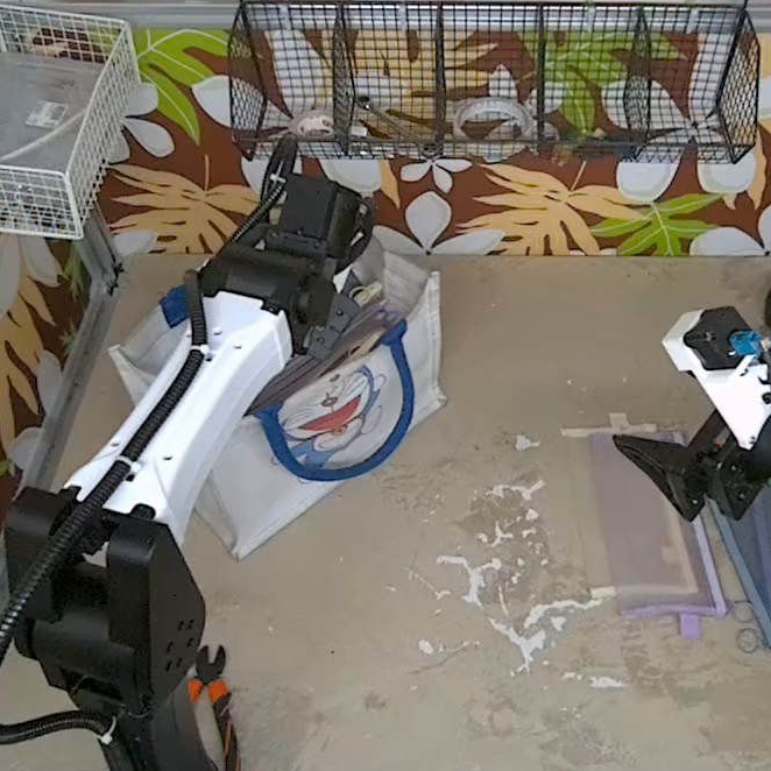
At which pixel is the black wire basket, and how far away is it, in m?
(346, 63), 0.985 m
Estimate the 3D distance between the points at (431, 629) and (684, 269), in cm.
64.0
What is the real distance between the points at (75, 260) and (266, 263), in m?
0.726
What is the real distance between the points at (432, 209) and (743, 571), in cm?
62.6
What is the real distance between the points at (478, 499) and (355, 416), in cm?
17.5
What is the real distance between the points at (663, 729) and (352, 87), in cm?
78.0
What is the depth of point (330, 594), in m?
0.924
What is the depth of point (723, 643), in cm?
89.2
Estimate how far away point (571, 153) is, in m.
0.961
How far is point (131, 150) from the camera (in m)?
1.118
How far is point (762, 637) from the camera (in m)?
0.891
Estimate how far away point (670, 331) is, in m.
0.563
